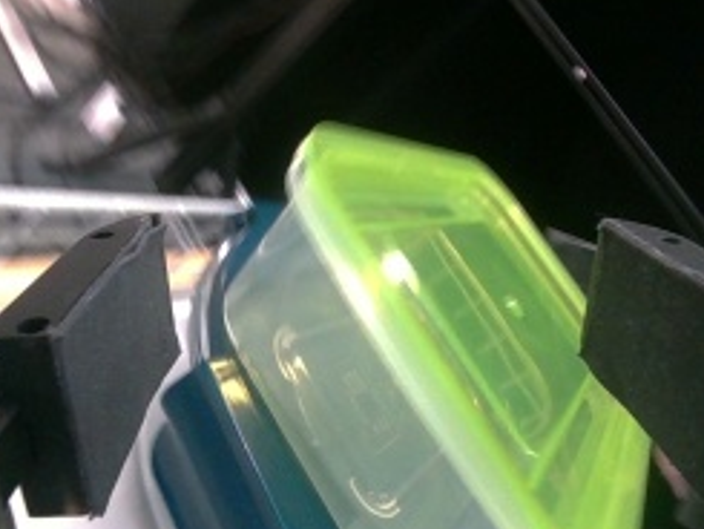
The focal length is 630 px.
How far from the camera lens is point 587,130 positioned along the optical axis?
1.24 metres

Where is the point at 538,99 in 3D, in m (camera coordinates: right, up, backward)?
(0.378, 0.335, -1.274)

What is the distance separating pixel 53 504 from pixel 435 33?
1.38m

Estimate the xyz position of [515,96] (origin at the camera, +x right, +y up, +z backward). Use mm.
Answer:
(336, 345, -1293)

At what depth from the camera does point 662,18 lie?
1146 millimetres

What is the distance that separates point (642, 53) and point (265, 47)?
0.80 metres

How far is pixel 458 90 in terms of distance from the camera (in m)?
1.34

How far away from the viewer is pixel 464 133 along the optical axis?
1.35 metres

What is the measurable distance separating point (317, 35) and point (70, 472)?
4.569 ft

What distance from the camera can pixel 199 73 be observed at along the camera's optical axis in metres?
1.55

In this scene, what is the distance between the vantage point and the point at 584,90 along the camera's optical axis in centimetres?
121.9

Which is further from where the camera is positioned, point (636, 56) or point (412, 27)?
point (412, 27)

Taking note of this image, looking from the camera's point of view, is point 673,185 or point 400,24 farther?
point 400,24

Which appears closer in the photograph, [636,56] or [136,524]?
[136,524]

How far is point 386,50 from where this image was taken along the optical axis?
1386mm

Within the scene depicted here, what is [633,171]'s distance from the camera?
1212 mm

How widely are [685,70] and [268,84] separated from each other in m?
0.85
